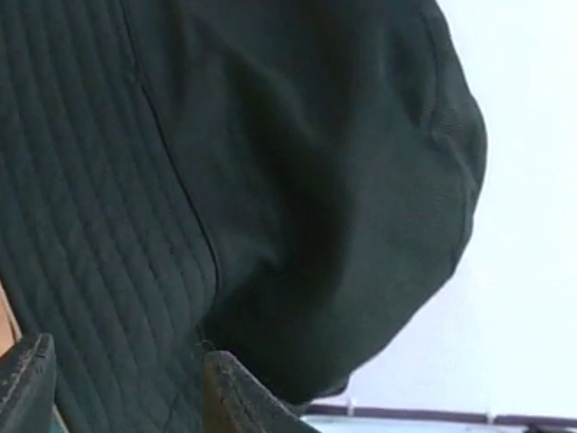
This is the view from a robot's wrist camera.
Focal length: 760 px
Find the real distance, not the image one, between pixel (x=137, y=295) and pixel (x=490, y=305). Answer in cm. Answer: 73.0cm
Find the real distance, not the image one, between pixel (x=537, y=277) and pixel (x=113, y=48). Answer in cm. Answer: 75.2cm
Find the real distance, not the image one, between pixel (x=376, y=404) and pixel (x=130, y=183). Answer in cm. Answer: 70.7cm
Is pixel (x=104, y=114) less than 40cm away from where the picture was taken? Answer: yes
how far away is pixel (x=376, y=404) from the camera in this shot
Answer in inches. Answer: 33.9in
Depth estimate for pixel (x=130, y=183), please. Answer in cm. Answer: 20.4cm
